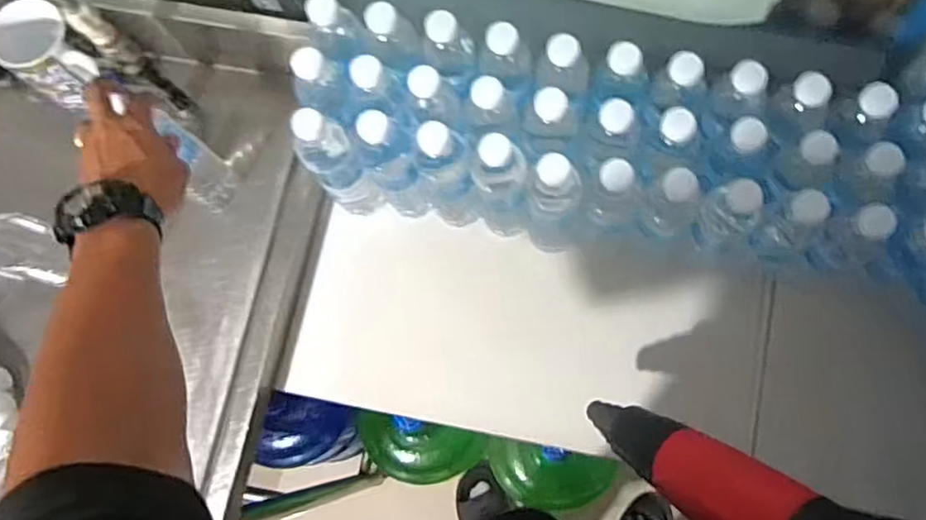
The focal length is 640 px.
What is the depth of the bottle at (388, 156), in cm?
73.9
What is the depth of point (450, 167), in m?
0.711
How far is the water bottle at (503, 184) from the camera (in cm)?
72.4
